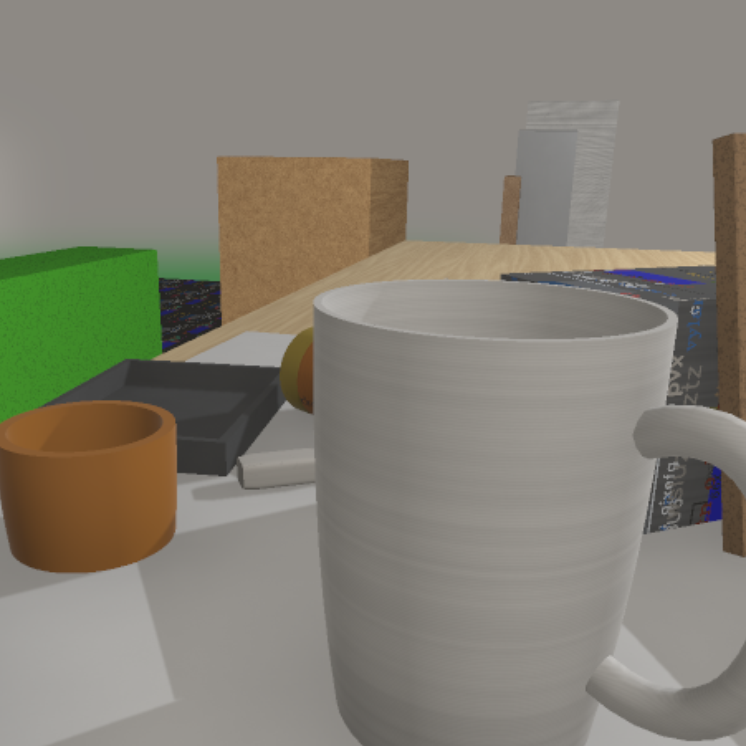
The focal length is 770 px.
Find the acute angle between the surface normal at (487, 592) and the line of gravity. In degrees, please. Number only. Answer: 87
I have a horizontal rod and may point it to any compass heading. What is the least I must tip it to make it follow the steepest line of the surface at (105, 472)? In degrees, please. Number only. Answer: 89
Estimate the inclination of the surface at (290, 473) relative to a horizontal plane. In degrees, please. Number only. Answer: 89
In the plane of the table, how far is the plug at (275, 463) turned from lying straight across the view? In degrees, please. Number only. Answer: 21
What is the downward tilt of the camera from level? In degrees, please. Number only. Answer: 15
